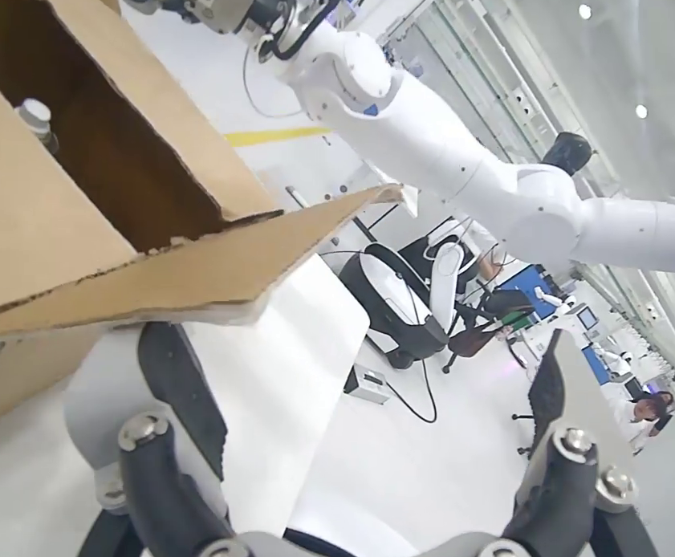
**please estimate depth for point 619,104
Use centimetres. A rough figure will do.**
565 centimetres.

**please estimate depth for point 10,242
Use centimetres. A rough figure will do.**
16 centimetres.

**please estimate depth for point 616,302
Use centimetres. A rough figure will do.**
530 centimetres.

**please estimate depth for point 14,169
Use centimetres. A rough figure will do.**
19 centimetres.

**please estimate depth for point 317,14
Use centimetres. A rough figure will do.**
41 centimetres.

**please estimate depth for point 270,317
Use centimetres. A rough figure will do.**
56 centimetres.

